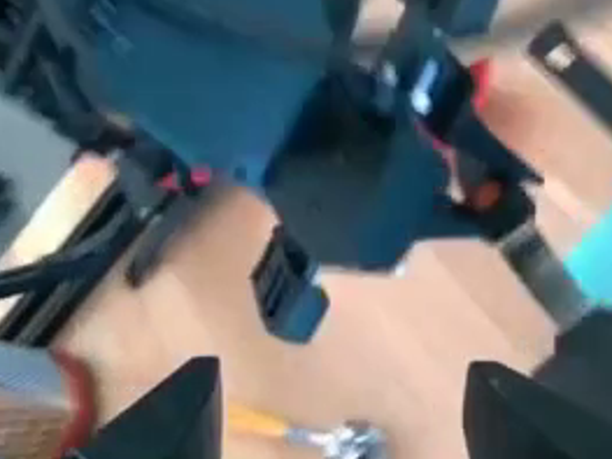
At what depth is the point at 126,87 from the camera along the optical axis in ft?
0.629

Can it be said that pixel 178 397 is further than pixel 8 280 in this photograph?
No

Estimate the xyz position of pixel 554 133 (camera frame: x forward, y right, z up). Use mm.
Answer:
(523, 169, 65)

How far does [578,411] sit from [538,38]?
39.6cm

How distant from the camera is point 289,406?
1.873 feet

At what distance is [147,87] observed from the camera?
0.635 ft

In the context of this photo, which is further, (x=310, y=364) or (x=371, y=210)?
(x=310, y=364)

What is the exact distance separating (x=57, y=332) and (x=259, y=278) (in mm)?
512

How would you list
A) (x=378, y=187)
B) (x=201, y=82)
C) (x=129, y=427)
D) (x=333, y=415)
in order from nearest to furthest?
(x=129, y=427), (x=201, y=82), (x=378, y=187), (x=333, y=415)

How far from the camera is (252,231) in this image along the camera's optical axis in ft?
2.204

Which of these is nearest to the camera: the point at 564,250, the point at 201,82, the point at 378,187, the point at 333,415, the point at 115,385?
the point at 201,82

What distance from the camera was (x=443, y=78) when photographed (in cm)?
29.6

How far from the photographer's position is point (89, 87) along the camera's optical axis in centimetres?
19.1

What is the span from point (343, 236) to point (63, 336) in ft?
2.014

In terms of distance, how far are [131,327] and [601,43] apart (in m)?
0.477

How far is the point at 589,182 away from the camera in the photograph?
0.493 metres

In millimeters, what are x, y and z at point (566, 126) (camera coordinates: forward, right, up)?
(519, 176, 69)

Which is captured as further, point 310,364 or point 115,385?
point 115,385

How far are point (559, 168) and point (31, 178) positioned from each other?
264.9 centimetres

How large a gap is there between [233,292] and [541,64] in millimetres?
330

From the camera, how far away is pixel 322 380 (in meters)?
0.562

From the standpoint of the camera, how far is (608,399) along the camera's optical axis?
224 millimetres

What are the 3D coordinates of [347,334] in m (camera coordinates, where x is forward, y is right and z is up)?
(0.563, 0.031, -0.078)
